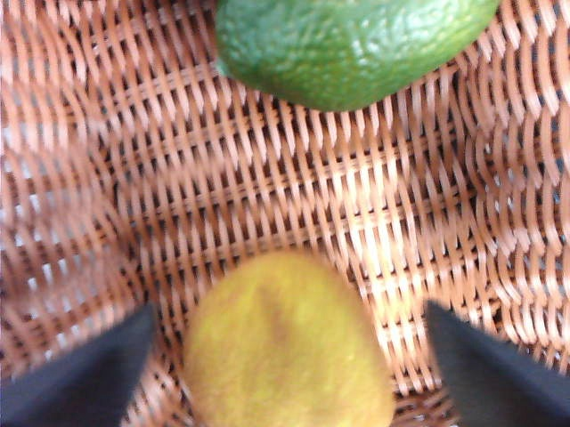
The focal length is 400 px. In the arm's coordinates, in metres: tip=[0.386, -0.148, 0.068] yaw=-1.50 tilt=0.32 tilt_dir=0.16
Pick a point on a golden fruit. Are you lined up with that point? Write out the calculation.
Golden fruit: at (285, 347)
Spot straight below the gripper: (294, 311)
Offset right in the picture ≈ -0.002 m
Offset up in the picture ≈ -0.005 m
Picture right, in the arm's axes = (cos(yaw), sin(yaw)) = (cos(-1.50), sin(-1.50)) = (0.071, -0.997)
Picture up, in the arm's axes = (-sin(yaw), cos(yaw)) = (0.997, 0.071)
Move = offset right · picture right + offset up · picture up = -0.002 · (0.071, -0.997) + (-0.005) · (0.997, 0.071) = (-0.005, 0.002) m
Goal = tip + move = (0.386, -0.148) + (-0.005, 0.002) = (0.381, -0.146) m
Length of the move = √((-0.005)² + 0.002²) = 0.005 m
Lined up (within 0.02 m)? 0.005 < 0.02, so yes
